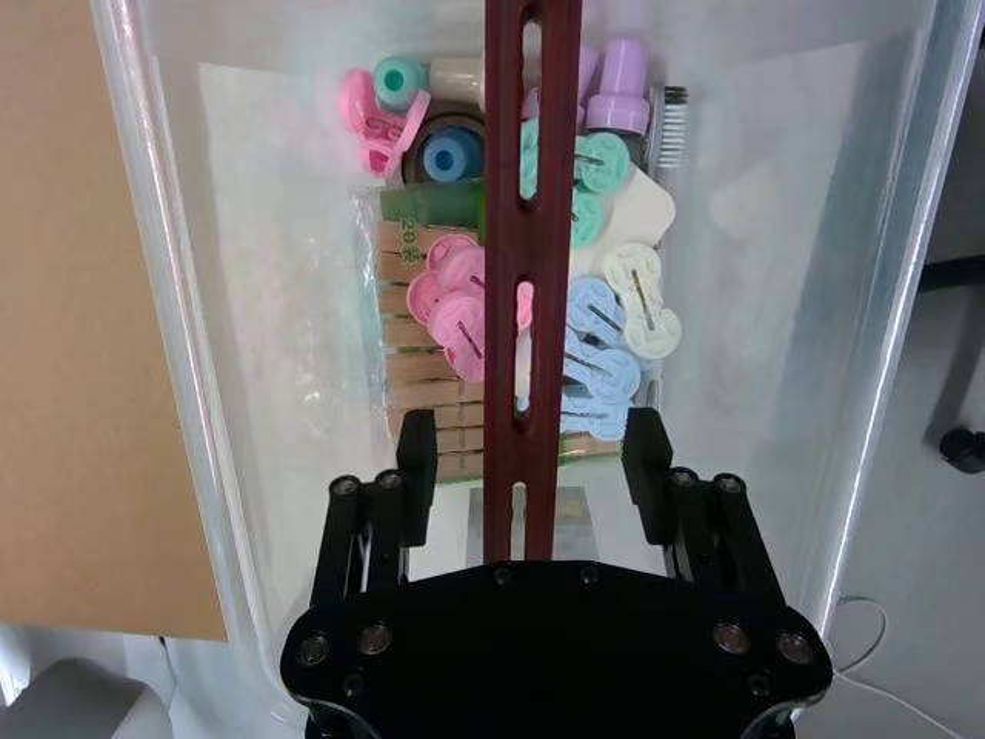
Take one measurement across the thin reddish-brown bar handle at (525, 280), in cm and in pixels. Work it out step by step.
Actual span ≈ 1.9 cm
Edges: (487, 279), (567, 282)
Span in pixels = √((567 - 487)² + (282 - 279)²) = 80 px
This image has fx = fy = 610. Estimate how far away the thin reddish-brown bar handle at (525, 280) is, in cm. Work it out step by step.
Depth = focal length · actual span / span in pixels = 610 · 1.9 / 80 = 14.5 cm
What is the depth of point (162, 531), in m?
0.429
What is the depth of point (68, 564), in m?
0.441
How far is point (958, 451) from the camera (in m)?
0.907
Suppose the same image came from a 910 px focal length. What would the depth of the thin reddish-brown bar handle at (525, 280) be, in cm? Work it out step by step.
Depth = focal length · actual span / span in pixels = 910 · 1.9 / 80 = 21.6 cm
